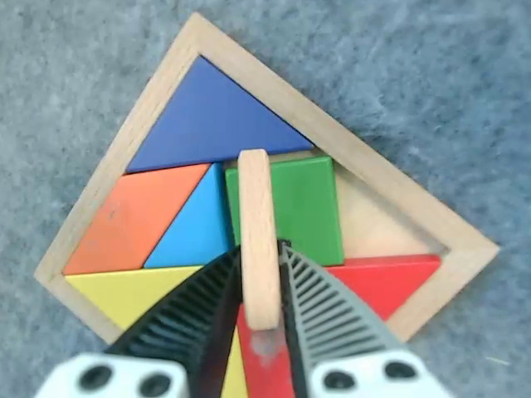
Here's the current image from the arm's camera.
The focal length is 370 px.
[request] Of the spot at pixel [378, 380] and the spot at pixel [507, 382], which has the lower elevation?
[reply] the spot at pixel [507, 382]
